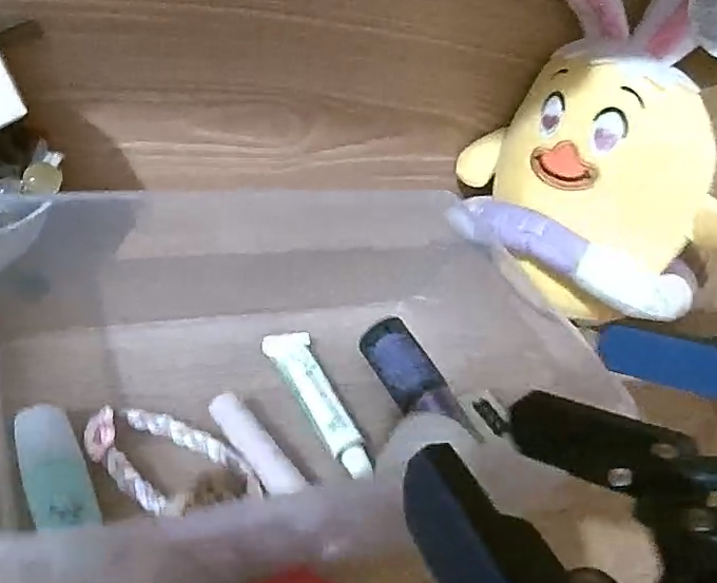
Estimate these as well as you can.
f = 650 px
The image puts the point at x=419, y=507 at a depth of 11.2 cm.
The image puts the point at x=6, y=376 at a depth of 25.4 cm.
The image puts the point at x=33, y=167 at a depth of 27.8 cm.
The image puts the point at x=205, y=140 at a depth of 37.9 cm.
